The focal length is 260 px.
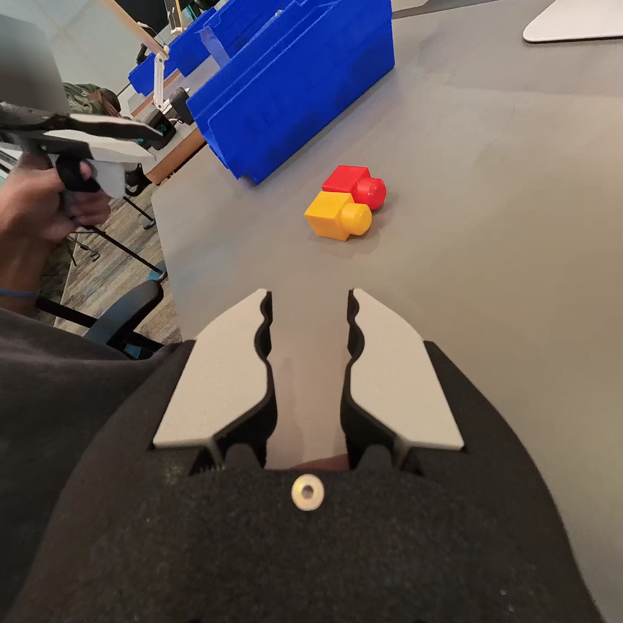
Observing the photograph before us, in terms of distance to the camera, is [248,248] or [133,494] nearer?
[133,494]

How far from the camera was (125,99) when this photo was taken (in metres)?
3.58

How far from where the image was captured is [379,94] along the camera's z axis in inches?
14.43

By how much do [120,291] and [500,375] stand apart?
8.993 feet

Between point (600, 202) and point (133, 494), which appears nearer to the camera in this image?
point (133, 494)

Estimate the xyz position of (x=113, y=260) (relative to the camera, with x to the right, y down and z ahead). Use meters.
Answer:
(-2.067, -0.533, 2.727)

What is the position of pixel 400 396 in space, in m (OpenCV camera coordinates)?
(0.025, 0.024, 0.072)

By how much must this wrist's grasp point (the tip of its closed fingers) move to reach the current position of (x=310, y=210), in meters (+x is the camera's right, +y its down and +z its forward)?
(0.000, -0.089, 0.112)

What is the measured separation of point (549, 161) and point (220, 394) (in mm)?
277

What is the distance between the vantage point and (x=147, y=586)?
1.52 inches

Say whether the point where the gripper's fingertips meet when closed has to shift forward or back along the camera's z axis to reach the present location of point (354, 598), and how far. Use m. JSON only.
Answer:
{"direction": "back", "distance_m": 0.106}

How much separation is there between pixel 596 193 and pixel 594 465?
167mm

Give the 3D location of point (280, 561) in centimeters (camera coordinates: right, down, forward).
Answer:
(-0.5, 3.9, 4.1)

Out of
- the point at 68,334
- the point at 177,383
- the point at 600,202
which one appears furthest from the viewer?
the point at 68,334

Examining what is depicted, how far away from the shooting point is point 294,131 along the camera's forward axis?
0.37 metres

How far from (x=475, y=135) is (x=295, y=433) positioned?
306 millimetres

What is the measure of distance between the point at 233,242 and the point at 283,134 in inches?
6.75

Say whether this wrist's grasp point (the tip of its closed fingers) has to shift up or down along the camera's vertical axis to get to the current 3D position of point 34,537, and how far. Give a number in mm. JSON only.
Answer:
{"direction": "down", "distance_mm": 138}

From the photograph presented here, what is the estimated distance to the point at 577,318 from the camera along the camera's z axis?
0.14 m

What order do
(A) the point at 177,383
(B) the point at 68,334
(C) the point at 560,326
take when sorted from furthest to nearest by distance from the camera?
(B) the point at 68,334
(C) the point at 560,326
(A) the point at 177,383

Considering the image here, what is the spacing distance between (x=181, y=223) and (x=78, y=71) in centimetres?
488.6

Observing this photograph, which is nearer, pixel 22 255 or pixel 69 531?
pixel 69 531

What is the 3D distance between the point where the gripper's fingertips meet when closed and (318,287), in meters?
0.10

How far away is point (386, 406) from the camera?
0.07m

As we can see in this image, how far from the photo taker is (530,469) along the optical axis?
5.7 centimetres

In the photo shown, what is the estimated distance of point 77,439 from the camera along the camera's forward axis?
0.607ft

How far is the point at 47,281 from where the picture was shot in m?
3.17
